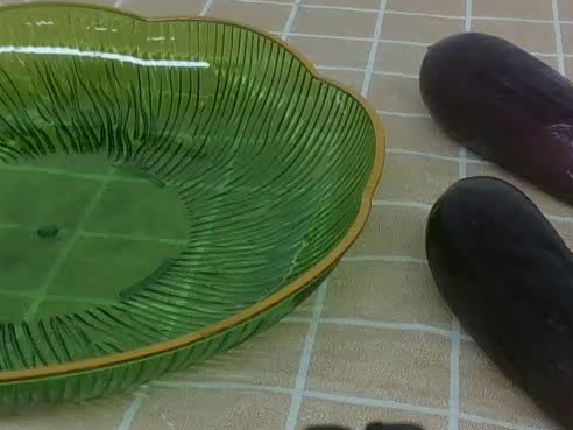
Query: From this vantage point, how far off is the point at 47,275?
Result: 38.3 centimetres.
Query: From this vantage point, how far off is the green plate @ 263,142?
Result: 43.3 centimetres.
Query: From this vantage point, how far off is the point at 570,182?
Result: 41.4 centimetres.
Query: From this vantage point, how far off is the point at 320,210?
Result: 38.8 centimetres.
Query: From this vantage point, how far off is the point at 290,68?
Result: 43.6 centimetres.
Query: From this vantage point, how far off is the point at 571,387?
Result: 30.0 centimetres.
